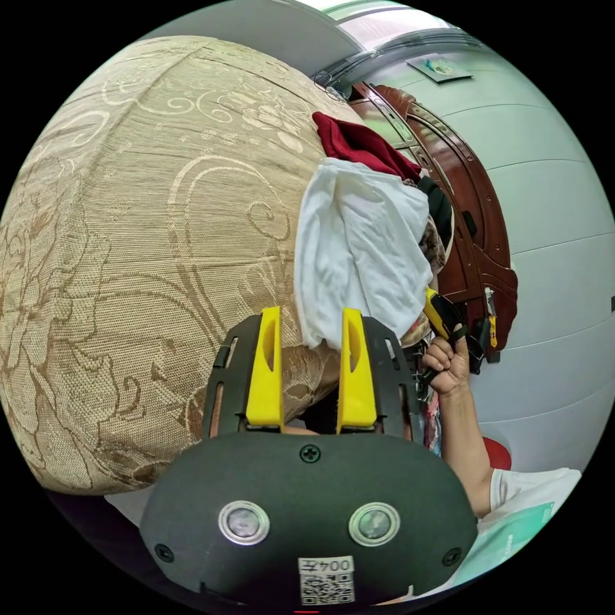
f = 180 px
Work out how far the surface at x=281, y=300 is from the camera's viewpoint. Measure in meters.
Roughly 0.176 meters from the viewpoint.
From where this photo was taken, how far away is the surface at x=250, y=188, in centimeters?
Roughly 17.1 centimeters from the viewpoint.
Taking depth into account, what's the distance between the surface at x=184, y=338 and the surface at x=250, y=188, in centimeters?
They're about 17.4 centimeters apart.
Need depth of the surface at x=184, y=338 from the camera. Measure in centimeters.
That's 10.6 centimeters.
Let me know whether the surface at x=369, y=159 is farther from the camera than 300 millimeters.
Yes.
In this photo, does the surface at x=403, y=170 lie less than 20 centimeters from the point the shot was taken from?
No.
